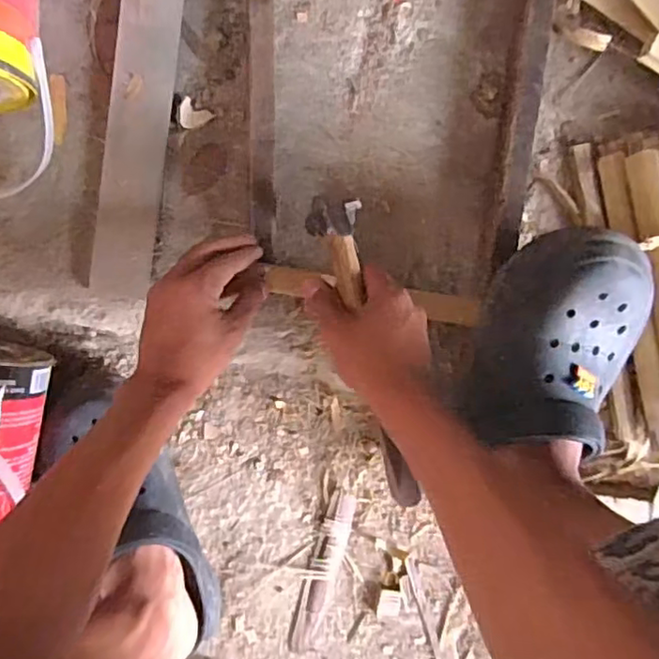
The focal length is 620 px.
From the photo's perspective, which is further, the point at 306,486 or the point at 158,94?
the point at 306,486

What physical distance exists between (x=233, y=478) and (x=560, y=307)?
0.332m

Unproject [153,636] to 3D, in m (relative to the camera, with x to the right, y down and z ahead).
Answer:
(-0.140, 0.241, 0.461)

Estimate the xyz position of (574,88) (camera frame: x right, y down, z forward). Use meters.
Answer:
(0.216, -0.220, 0.615)

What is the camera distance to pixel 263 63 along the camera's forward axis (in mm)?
522

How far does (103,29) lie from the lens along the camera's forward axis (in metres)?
0.527

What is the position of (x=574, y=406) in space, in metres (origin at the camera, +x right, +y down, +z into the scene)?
(0.179, 0.059, 0.500)

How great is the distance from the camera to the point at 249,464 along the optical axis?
1.988 ft

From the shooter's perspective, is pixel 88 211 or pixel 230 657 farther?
pixel 230 657

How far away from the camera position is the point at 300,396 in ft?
1.982

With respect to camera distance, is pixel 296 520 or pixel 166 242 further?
pixel 296 520

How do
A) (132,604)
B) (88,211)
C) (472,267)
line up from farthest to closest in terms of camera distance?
(472,267), (88,211), (132,604)

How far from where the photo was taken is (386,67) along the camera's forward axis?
1.901ft

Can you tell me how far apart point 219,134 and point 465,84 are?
0.749 ft

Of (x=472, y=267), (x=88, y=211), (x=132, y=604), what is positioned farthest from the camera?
(x=472, y=267)

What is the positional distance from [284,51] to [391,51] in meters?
0.098

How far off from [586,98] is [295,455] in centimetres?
43.0

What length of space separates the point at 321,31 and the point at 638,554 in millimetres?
478

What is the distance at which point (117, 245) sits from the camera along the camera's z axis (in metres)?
0.519

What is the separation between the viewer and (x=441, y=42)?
23.06 inches

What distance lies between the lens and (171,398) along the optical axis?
16.42 inches

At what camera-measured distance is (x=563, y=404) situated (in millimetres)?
499

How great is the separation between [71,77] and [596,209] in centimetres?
48.6
